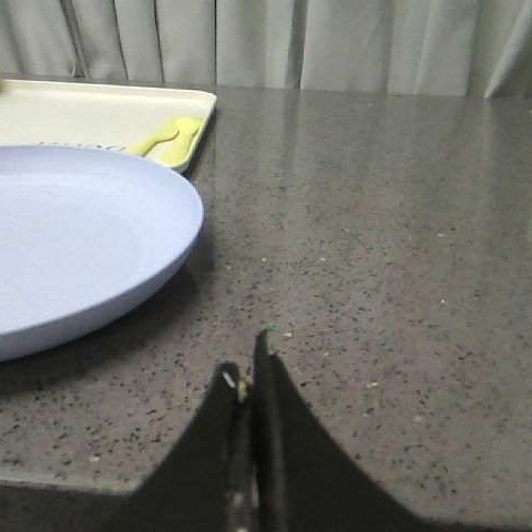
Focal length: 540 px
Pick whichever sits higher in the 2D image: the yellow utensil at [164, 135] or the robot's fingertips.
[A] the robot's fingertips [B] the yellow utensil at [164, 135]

B

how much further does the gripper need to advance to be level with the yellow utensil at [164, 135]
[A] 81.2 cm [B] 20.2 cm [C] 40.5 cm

C

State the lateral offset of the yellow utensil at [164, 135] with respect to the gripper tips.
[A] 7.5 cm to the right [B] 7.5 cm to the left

B

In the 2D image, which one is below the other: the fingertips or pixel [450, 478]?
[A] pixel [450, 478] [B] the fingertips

A

